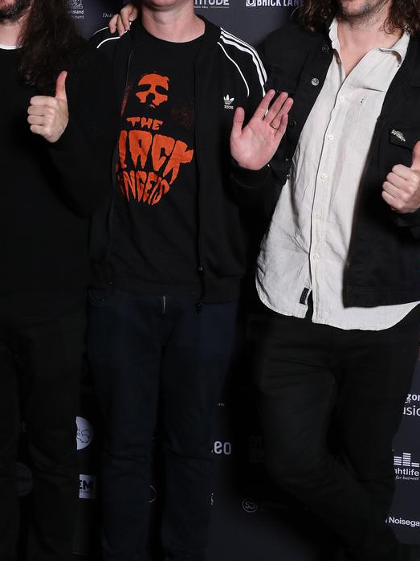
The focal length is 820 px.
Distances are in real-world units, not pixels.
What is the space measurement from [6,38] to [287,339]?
1069 millimetres

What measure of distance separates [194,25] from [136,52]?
0.17 metres

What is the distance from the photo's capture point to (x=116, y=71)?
2.16 metres

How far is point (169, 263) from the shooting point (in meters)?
2.18

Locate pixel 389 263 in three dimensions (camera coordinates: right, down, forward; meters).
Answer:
(0.46, -0.04, 2.09)

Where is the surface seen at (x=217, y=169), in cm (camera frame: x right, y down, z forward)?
(2, -29, 216)

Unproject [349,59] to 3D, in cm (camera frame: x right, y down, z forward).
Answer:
(36, -57, 211)

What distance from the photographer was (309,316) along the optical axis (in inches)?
84.4

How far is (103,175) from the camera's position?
2.02m

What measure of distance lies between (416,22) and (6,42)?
3.45ft

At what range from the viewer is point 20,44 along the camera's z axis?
2047 millimetres

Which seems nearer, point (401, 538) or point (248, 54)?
point (248, 54)

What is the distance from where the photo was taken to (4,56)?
6.70ft

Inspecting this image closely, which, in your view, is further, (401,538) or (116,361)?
(401,538)

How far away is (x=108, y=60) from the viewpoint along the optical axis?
2.16 metres

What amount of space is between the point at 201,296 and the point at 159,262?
0.15m

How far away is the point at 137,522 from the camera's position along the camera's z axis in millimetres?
2400

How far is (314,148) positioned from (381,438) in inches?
31.8

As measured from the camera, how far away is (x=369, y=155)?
2.04 meters

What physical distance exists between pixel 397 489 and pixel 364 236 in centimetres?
100

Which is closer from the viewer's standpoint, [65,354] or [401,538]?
[65,354]
